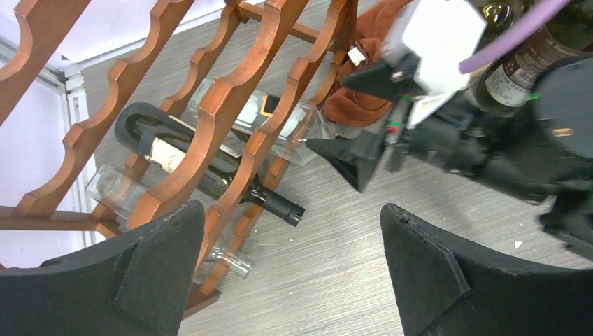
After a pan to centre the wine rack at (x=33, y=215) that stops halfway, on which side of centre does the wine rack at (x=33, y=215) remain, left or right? left
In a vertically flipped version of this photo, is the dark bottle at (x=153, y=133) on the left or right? left
